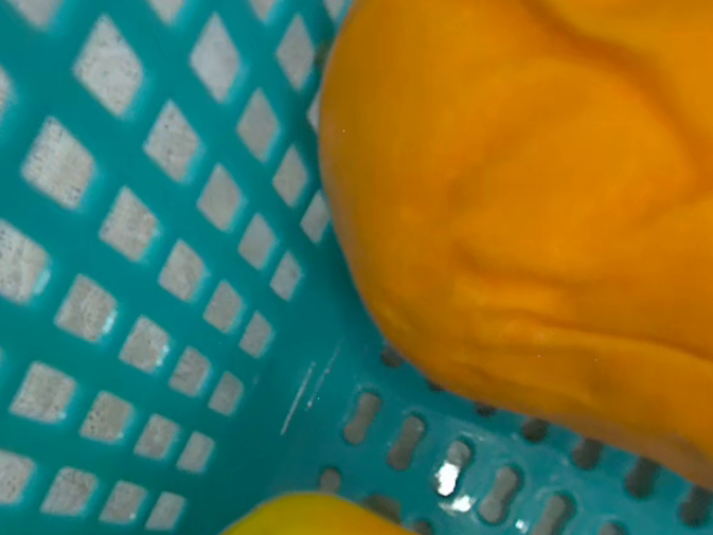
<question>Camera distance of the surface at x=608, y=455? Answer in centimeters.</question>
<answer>12.9cm</answer>
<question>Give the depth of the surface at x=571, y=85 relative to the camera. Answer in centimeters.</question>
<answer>7.8cm</answer>
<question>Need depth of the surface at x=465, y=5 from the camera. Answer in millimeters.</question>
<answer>83mm</answer>
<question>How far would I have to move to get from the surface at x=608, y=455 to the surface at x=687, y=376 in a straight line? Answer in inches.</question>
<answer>2.0in</answer>
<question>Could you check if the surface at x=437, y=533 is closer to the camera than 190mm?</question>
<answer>Yes</answer>
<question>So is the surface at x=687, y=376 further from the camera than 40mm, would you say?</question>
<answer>Yes</answer>
